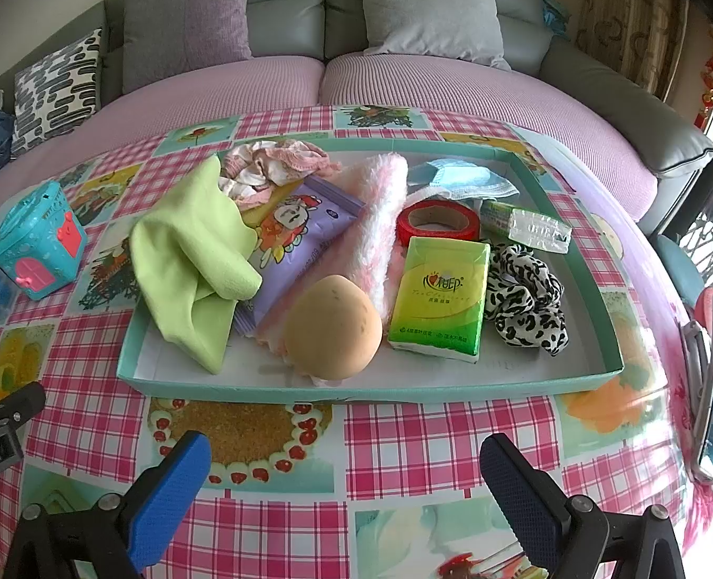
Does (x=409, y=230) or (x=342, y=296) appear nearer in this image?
(x=342, y=296)

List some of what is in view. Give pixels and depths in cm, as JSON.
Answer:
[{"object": "crumpled lime-green cloth", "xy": [184, 263], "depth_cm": 15.8}, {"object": "shallow teal cardboard tray", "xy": [578, 285], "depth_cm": 20.2}, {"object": "green tissue pack", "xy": [442, 300], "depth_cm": 17.2}, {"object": "black-and-white leopard-print fabric scrunchie", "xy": [526, 300], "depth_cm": 17.0}, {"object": "tan egg-shaped sponge", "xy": [334, 328], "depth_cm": 15.7}, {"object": "rolled pink-and-white fluffy towel", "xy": [379, 205], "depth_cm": 18.9}]

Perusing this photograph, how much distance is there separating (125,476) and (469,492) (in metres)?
0.20

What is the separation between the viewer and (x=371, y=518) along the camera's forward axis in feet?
0.43

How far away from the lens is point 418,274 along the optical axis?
18.3 centimetres

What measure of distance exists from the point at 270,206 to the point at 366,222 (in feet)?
0.24

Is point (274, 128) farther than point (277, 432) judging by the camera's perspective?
Yes

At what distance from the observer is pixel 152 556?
0.159ft

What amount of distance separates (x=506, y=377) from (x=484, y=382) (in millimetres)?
15

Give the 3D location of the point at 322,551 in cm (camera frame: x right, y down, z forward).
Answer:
(-1.5, 12.6, 11.8)

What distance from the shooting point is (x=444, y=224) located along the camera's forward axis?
25.0 cm

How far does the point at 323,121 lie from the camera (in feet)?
1.27

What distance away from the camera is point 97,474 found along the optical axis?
131 millimetres

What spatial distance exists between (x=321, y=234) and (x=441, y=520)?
0.17 m

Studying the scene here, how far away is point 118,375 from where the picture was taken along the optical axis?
5.61 inches

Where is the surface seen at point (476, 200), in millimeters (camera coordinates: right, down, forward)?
(91, -70, 230)

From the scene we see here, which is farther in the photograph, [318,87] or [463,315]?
[318,87]

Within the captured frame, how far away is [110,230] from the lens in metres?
0.27
